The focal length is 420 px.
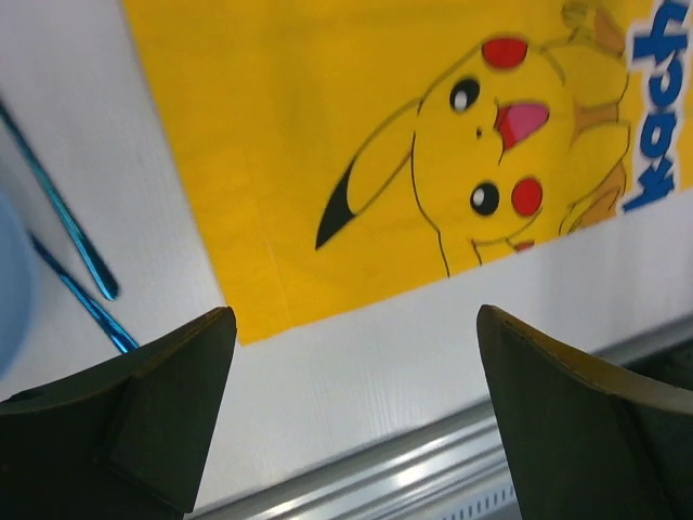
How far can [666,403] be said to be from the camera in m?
0.065

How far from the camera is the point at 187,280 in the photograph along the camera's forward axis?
0.942 ft

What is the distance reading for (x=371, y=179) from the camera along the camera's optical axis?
313 millimetres

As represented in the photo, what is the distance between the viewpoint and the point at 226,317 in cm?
14.2

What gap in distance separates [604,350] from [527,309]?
0.141 m

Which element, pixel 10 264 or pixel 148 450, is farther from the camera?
pixel 10 264

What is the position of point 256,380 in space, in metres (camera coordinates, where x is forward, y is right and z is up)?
(0.327, -0.074, -0.093)

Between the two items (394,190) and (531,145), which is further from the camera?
(531,145)

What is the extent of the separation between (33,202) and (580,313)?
0.477 m

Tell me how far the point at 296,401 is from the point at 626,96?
0.394m

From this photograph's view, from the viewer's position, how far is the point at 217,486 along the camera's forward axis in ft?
1.118

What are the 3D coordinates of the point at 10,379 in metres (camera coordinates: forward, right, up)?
(0.265, -0.217, -0.075)

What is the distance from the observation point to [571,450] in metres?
0.084

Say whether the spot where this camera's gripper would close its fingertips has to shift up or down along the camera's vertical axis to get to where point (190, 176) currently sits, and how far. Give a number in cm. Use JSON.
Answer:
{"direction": "up", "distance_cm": 7.3}

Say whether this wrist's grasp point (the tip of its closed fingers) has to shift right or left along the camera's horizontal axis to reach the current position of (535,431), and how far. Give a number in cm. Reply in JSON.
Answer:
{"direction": "right", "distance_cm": 4.3}

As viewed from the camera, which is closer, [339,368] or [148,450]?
[148,450]

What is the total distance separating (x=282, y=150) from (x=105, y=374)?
22.1 cm

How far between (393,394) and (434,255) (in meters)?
0.132

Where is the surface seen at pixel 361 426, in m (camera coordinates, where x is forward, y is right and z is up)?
(0.377, 0.008, -0.148)

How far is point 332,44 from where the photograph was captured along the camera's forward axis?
10.90 inches

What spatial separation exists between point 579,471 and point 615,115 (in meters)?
0.394

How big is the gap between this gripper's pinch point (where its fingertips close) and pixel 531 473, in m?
0.071

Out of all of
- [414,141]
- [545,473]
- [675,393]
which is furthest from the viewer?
[414,141]

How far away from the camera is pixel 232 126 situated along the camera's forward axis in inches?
10.60

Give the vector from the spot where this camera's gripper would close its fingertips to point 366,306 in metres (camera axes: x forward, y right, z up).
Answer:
(0.194, 0.011, -0.017)

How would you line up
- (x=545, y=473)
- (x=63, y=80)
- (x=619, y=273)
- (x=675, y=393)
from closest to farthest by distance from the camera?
(x=675, y=393) → (x=545, y=473) → (x=63, y=80) → (x=619, y=273)

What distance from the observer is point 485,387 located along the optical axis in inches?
16.52
